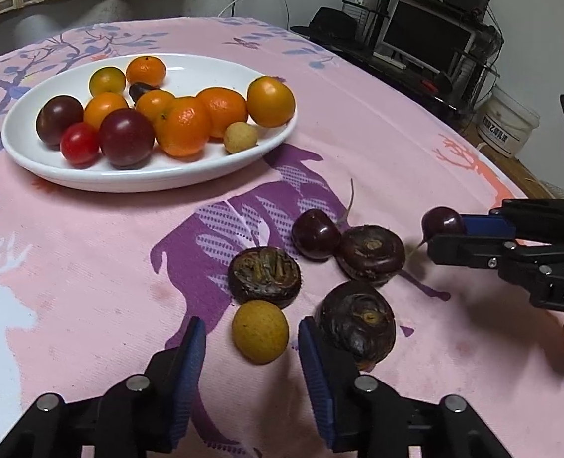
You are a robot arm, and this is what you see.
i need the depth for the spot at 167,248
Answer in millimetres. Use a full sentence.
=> The distance from the camera to the spot at 167,248 is 160mm.
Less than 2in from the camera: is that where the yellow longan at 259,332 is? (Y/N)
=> N.
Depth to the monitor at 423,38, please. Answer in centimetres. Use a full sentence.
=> The range from the camera to the monitor at 423,38 is 114.7cm.
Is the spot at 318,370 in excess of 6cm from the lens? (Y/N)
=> Y.
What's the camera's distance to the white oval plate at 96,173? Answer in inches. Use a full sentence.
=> The camera sees the white oval plate at 96,173 at a depth of 5.4in.
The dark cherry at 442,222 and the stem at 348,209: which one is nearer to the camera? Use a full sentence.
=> Looking at the dark cherry at 442,222 and the stem at 348,209, what sits nearer the lens is the dark cherry.
